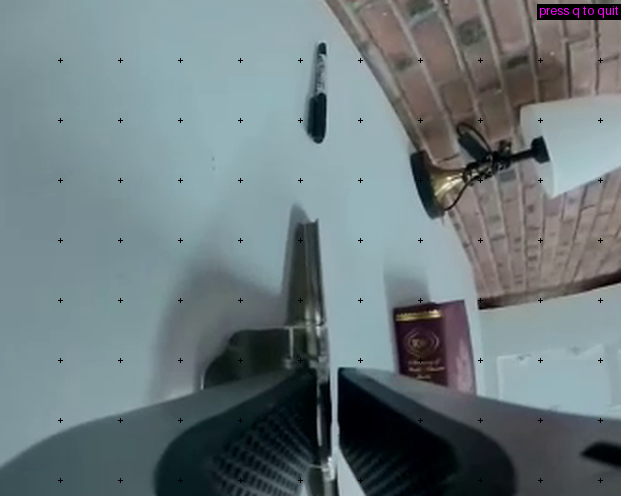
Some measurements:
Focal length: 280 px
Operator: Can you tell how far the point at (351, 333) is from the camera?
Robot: 18.9 centimetres
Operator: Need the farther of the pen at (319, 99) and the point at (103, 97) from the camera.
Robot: The pen at (319, 99)
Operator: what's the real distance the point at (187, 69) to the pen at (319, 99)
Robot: 11.3 centimetres
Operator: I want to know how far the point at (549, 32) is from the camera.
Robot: 27.2 centimetres
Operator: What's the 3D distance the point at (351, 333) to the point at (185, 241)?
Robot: 12.9 centimetres
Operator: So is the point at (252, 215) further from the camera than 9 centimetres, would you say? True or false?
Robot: True
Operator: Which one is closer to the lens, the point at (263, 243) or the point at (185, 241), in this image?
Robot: The point at (185, 241)
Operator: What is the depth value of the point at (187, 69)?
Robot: 11.7 centimetres
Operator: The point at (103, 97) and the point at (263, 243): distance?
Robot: 9.5 centimetres
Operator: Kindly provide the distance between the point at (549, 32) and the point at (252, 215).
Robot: 51.6 centimetres
